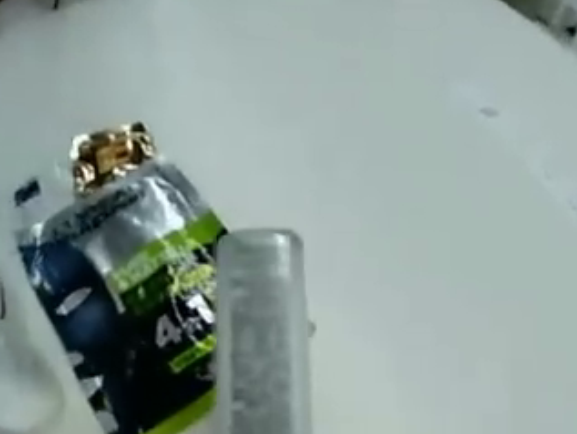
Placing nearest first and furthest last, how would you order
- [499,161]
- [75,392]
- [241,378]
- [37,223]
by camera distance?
[241,378] < [75,392] < [37,223] < [499,161]

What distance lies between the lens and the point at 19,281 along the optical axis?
189 millimetres

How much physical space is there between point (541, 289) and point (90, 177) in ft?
1.073

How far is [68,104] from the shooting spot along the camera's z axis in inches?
11.62

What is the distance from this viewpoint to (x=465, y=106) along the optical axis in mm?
350

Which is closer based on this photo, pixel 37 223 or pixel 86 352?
pixel 86 352

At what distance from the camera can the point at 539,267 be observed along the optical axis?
24.0cm

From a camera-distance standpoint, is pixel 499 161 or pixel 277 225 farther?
pixel 499 161

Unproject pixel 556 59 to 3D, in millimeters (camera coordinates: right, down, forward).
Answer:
(501, -329, 554)

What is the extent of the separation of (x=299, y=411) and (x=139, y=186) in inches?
7.45

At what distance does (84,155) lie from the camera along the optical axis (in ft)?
0.831

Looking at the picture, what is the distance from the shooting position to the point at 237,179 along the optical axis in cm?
25.1

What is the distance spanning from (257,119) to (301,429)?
24.1 cm

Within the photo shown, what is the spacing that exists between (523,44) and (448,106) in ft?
1.281

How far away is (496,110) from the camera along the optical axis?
0.361m

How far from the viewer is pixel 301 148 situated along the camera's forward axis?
0.275 m

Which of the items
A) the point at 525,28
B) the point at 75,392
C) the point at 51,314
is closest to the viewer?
the point at 75,392

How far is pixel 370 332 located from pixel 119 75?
1.024 ft

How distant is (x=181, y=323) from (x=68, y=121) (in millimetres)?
214

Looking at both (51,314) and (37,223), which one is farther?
(37,223)

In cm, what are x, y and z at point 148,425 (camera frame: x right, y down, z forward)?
(-6.7, 9.6, 15.2)

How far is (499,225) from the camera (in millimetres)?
257

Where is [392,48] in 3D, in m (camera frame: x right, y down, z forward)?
(0.119, -0.200, 0.405)
